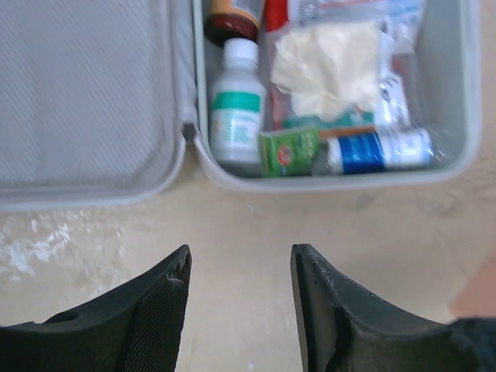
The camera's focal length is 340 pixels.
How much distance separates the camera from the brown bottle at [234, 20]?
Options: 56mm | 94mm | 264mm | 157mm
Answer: 264mm
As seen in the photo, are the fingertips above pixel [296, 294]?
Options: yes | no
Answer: yes
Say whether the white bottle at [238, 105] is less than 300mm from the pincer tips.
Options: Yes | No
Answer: Yes
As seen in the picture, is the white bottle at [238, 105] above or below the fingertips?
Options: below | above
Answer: above
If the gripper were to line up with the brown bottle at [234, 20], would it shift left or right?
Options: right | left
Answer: left
